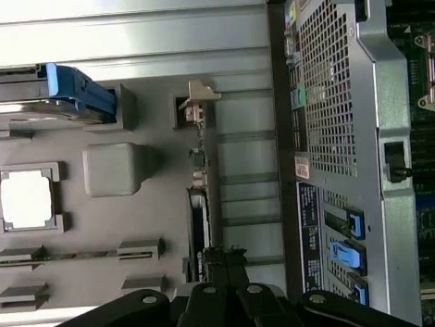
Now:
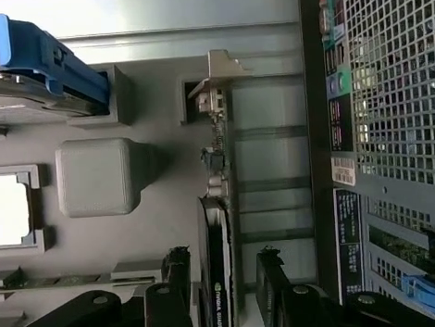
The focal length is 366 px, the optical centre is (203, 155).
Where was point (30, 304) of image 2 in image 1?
[51, 275]
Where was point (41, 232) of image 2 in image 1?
[60, 216]
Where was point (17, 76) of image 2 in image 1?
[57, 101]
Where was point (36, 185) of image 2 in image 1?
[57, 179]
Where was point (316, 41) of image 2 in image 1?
[283, 62]
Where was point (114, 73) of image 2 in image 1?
[120, 90]
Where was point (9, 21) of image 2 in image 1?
[56, 67]
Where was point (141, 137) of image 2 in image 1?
[141, 140]
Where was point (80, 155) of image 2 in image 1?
[100, 154]
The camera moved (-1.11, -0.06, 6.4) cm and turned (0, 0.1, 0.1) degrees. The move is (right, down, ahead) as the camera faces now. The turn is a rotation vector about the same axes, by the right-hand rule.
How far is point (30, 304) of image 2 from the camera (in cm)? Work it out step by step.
In image 1: (51, 275)
Lens distortion: small
With the camera's turn undone = (51, 275) rotated by (0, -0.1, -0.1) degrees = (50, 275)
Parallax in y = 275 - 304 = -29 px
Pixels from centre = 275 - 155 = 120 px
Depth = (focal length * move down - pixels from centre * move ahead) / parallax = (366 * (-0.06) - 120 * 6.4) / (-29) = (-21.96 - 768) / (-29) = -789.96 / (-29) = 27.2 cm
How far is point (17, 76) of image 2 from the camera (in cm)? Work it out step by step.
In image 1: (57, 101)
Lens distortion: small
With the camera's turn undone = (57, 101) rotated by (0, -0.1, -0.1) degrees = (56, 101)
Parallax in x = 56 - 17 = 39 px
Pixels from centre = 56 - 203 = -147 px
Depth = (focal length * move right - pixels from centre * move ahead) / parallax = (366 * (-1.11) - (-147) * 6.4) / 39 = (-406.26 - (-940.8)) / 39 = 534.54 / 39 = 13.7 cm
